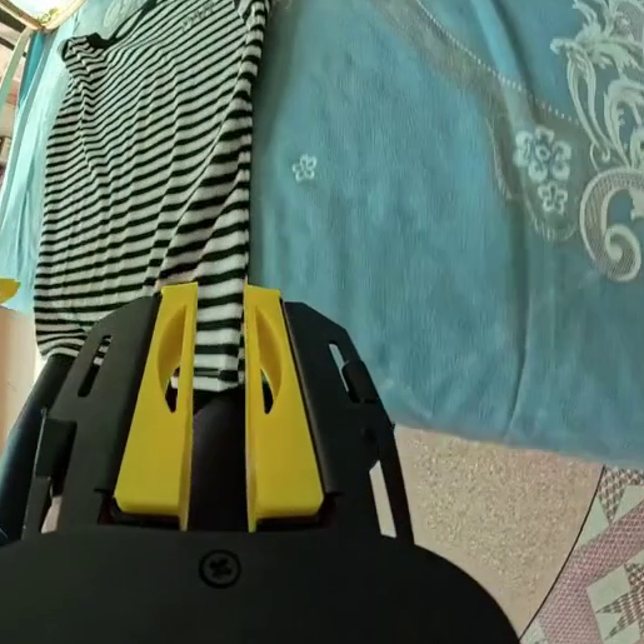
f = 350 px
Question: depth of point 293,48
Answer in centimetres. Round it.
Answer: 30 centimetres.

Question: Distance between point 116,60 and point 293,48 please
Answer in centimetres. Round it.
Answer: 42 centimetres.

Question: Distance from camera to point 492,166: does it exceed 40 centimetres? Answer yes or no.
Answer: No.

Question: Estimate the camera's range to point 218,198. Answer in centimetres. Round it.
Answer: 32 centimetres.

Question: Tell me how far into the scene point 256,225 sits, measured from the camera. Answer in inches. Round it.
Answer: 12 inches.

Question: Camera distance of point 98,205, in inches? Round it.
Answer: 17 inches.

